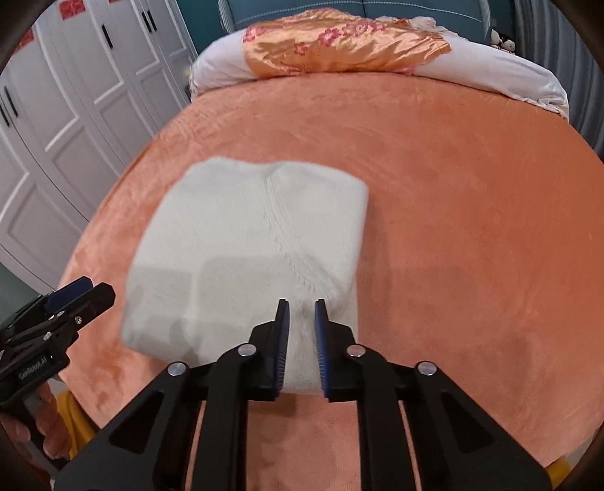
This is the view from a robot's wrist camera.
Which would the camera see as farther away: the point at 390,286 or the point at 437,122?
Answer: the point at 437,122
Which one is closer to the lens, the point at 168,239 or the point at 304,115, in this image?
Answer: the point at 168,239
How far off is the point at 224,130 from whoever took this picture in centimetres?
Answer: 46.0cm
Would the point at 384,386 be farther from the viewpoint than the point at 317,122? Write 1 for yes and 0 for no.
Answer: 0
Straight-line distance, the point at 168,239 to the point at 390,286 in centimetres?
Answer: 21.8cm
